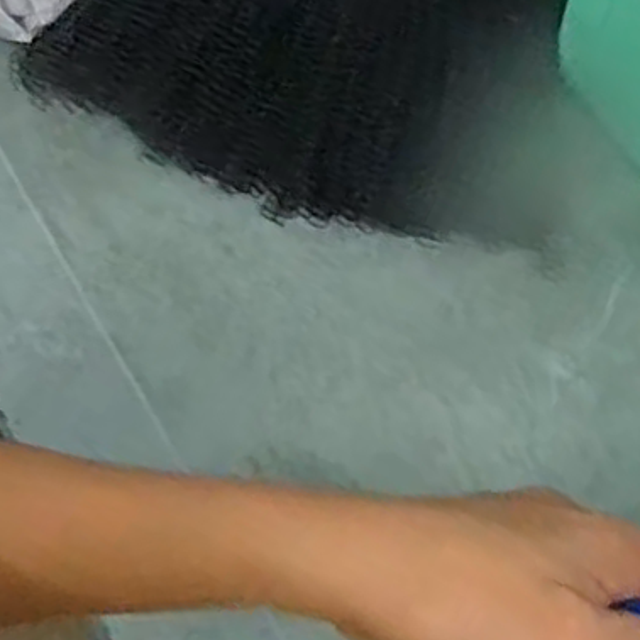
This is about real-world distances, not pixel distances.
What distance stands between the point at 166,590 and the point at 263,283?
0.258 m

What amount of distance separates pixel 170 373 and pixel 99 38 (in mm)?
221

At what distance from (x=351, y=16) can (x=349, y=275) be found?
0.164 meters

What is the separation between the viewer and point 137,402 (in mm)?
522

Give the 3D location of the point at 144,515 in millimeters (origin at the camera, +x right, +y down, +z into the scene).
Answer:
(-54, 59, 315)

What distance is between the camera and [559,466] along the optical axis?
520 mm

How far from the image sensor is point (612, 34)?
0.584m

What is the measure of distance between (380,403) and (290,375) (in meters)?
0.048

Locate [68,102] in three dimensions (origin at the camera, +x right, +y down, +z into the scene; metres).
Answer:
(-0.155, -0.134, 0.606)

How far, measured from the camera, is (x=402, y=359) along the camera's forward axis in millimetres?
544

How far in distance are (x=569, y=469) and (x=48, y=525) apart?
289 mm

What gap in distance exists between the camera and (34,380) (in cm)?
52.2

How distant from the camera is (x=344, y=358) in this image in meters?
0.541

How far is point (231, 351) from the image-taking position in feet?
1.753

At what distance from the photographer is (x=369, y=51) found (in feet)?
1.959

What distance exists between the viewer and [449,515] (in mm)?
308

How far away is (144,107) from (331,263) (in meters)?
0.151

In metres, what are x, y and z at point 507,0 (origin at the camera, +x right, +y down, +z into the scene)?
(0.118, -0.202, 0.635)
